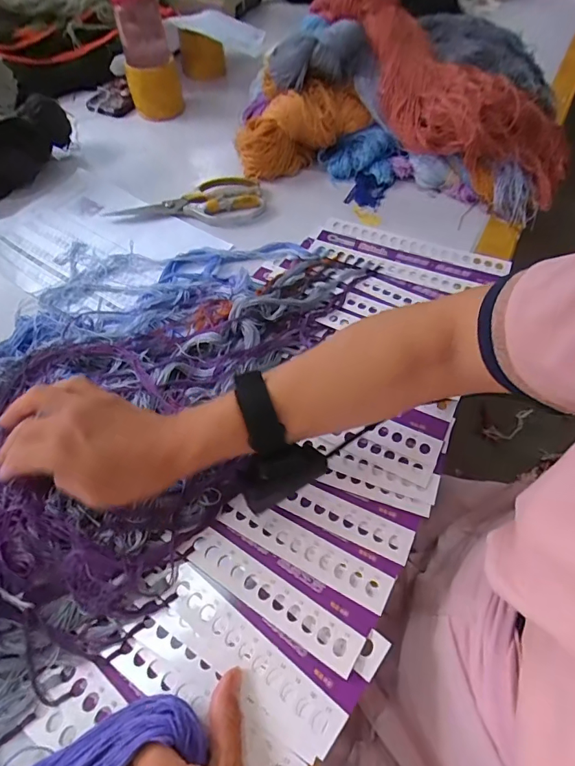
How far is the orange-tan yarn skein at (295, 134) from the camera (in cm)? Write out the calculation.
Endpoints: (240, 126), (368, 126)
Actual size: about 18.8 cm
Size in the image = 368 - 240 = 128 px
Focal length: about 450 px
Depth = focal length * actual size / size in the image = 450 * 18.8 / 128 = 66.1 cm
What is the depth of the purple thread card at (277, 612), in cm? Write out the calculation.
Endpoints: (193, 543), (357, 661)
Actual size: about 15.9 cm
Size in the image = sqrt((357 - 193)^2 + (661 - 543)^2) = 202 px
Depth = focal length * actual size / size in the image = 450 * 15.9 / 202 = 35.4 cm
